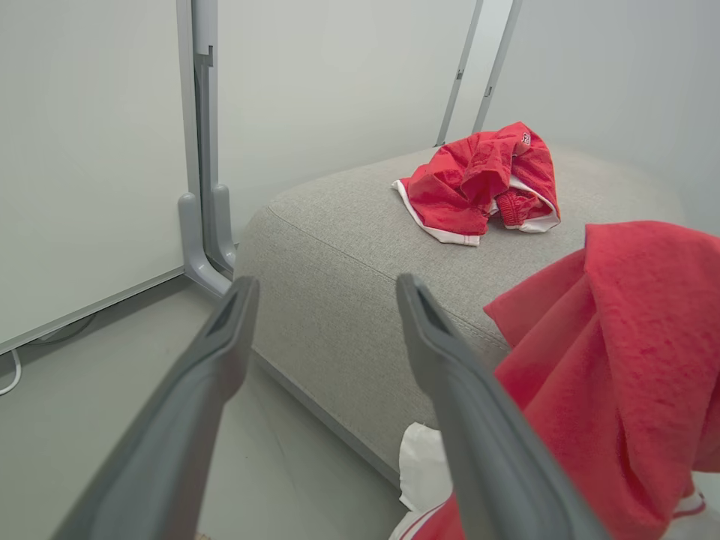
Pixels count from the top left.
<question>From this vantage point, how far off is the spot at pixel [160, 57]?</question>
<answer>about 54.9 centimetres</answer>
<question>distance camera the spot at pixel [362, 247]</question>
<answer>about 42.7 centimetres</answer>
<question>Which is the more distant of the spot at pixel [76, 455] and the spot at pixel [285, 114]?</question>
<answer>the spot at pixel [285, 114]</answer>
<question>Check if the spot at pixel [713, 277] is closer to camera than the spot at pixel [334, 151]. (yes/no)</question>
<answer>yes</answer>
